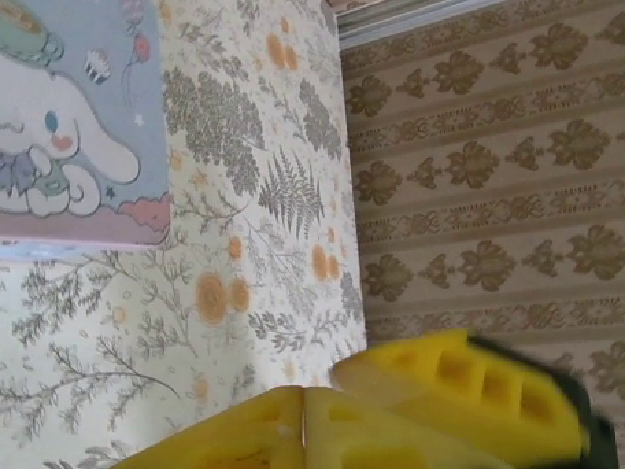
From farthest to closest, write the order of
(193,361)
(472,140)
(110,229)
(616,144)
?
1. (472,140)
2. (616,144)
3. (193,361)
4. (110,229)

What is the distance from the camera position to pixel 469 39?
0.77 m

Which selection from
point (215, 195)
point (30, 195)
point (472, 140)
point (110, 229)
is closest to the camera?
point (30, 195)

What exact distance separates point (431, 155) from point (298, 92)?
24.6 cm

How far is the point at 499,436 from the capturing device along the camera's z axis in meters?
0.14

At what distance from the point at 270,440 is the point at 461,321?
26.81 inches

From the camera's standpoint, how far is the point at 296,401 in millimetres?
85

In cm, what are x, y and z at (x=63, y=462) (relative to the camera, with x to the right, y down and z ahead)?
(-12.5, 11.4, 26.5)

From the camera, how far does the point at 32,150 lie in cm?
18.7

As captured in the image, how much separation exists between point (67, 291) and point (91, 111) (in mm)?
113

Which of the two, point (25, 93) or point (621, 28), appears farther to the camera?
point (621, 28)

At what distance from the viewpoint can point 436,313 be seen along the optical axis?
2.398 ft

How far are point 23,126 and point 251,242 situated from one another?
292 millimetres

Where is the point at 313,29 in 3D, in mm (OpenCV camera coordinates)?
(1, -273, 702)

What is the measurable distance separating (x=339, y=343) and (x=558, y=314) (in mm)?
280

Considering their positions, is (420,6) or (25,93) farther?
(420,6)

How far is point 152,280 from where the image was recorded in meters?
0.34

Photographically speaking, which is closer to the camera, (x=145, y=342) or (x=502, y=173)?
(x=145, y=342)

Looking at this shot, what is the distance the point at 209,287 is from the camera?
1.321ft

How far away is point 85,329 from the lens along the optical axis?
0.29m

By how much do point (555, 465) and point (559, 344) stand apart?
0.58 m

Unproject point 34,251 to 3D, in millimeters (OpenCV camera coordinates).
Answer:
(-119, 7, 224)

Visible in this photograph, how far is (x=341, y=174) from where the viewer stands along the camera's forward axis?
2.361 feet
